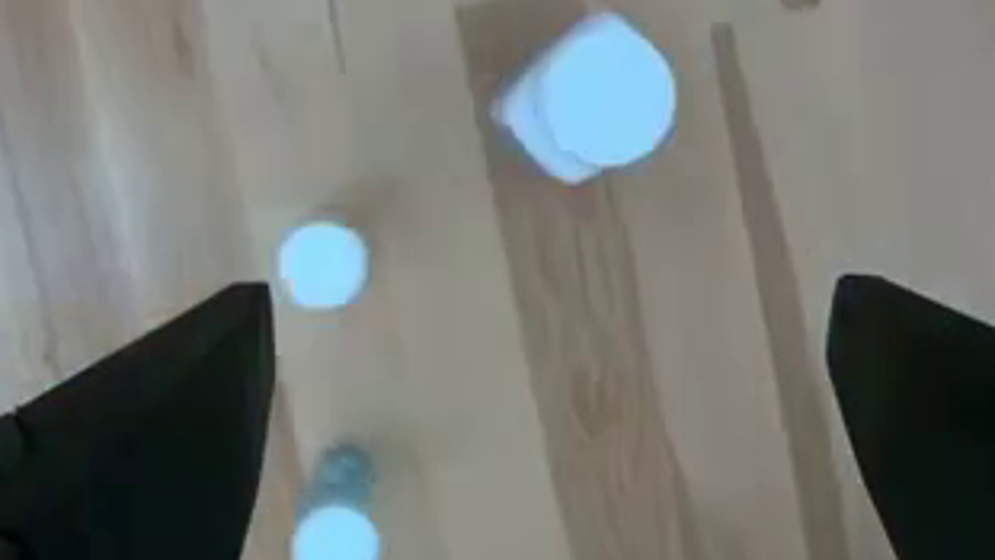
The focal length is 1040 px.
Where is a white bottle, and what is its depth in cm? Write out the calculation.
Pixel: (587, 110)
Edge pixels: (537, 163), (655, 45)
Apparent size = √((655 − 537)² + (163 − 45)²) = 167 px
Actual size ≈ 5.1 cm
Distance = focal length × actual size ÷ apparent size = 1040 × 5.1 ÷ 167 = 31.8 cm
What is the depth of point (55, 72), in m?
0.362
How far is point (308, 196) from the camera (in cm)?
37.1
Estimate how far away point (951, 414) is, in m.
0.084
